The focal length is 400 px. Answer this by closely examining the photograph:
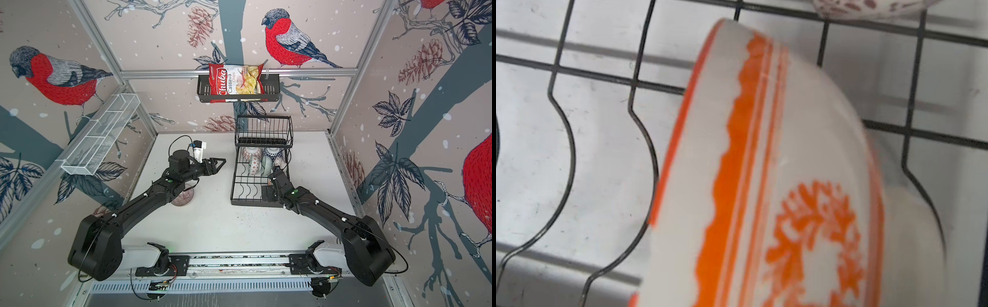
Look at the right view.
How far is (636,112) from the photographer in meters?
0.17

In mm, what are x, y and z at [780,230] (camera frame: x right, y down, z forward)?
(6, 11, 67)

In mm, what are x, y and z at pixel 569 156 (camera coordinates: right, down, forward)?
(-77, 1, 176)

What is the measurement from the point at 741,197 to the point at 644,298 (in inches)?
0.80

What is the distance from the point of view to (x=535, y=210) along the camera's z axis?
17.6cm

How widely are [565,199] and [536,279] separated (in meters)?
0.03

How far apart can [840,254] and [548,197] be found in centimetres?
14.6

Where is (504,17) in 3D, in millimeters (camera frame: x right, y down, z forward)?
(-114, -61, 180)

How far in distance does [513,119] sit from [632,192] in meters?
0.06

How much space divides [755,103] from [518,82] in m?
0.15

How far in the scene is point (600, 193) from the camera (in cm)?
17.5

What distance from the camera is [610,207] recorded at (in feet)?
0.57

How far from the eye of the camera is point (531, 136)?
6.98 inches

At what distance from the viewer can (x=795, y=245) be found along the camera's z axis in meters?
0.07

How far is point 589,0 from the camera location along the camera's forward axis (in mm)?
177

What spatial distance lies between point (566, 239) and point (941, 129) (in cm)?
16.5

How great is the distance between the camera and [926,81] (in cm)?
17.2

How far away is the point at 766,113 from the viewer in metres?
0.07
